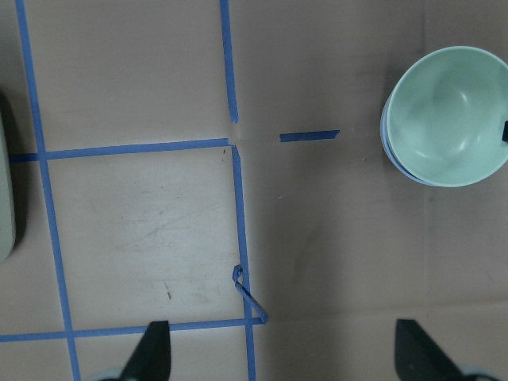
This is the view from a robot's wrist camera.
What lateral correction lines the TCP up with the green bowl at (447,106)? Answer: Right: 21.4 centimetres.
Along the line the hand is pointing, how far ahead of the fingertips does the green bowl lie? Answer: 28.8 centimetres.
